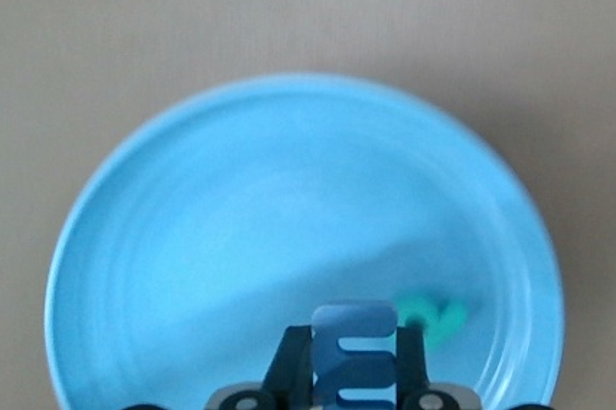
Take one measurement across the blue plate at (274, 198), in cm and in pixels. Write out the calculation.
Real size ≈ 18.2 cm
Edge pixels: (54, 257), (549, 241)
Size in the image = √((549 - 54)² + (257 - 241)²) = 495 px
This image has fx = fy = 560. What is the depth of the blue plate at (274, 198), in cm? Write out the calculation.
Distance from the camera = focal length · real size / size in the image = 560 · 18.2 / 495 = 20.6 cm
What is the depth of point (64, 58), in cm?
21.9
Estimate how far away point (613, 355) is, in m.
0.246
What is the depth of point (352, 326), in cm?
14.9
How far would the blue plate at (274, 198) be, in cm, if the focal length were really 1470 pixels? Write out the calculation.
Distance from the camera = focal length · real size / size in the image = 1470 · 18.2 / 495 = 54.0 cm
